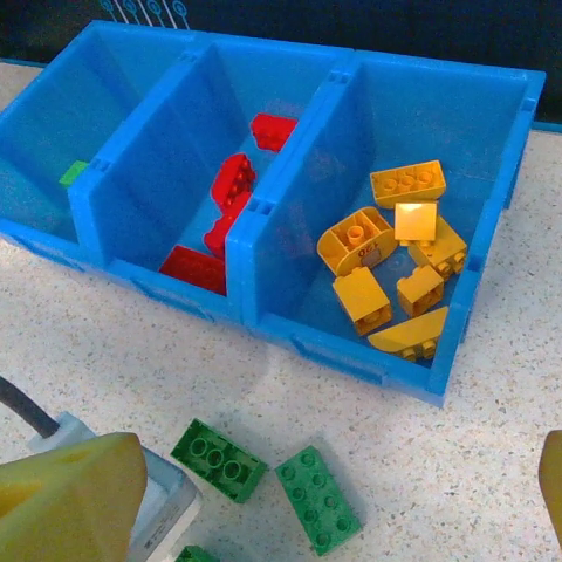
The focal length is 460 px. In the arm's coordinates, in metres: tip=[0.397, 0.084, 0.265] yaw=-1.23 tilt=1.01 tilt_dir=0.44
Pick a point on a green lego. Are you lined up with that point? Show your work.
Green lego: pixel (326, 515)
Where the gripper would land if lowered vertically: (398, 527)
Error right in the image ≈ -0.046 m
Error up in the image ≈ 0.007 m
Image right, in the arm's axes = (cos(yaw), sin(yaw)) = (cos(-1.23), sin(-1.23)) = (0.334, -0.942)
Image up, in the arm's axes = (-sin(yaw), cos(yaw)) = (0.942, 0.334)
Move = error right × image right + error up × image up = -0.046 × (0.334, -0.942) + 0.007 × (0.942, 0.334) = (-0.009, 0.046) m
Target = tip + move = (0.397, 0.084) + (-0.009, 0.046) = (0.388, 0.130) m
Length of the move = √((-0.009)² + 0.046²) = 0.047 m
Lined up (within 0.02 m)? 0.047 ≥ 0.02, so no
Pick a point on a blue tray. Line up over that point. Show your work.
Blue tray: pixel (153, 105)
Where the gripper would land if lowered vertically: (398, 527)
Error right in the image ≈ -0.179 m
Error up in the image ≈ 0.316 m
Image right, in the arm's axes = (cos(yaw), sin(yaw)) = (cos(-1.23), sin(-1.23)) = (0.334, -0.942)
Image up, in the arm's axes = (-sin(yaw), cos(yaw)) = (0.942, 0.334)
Move = error right × image right + error up × image up = -0.179 × (0.334, -0.942) + 0.316 × (0.942, 0.334) = (0.238, 0.274) m
Target = tip + move = (0.397, 0.084) + (0.238, 0.274) = (0.635, 0.358) m
Length of the move = √(0.238² + 0.274²) = 0.363 m
Lined up before the move (within 0.02 m)? 0.363 ≥ 0.02, so no
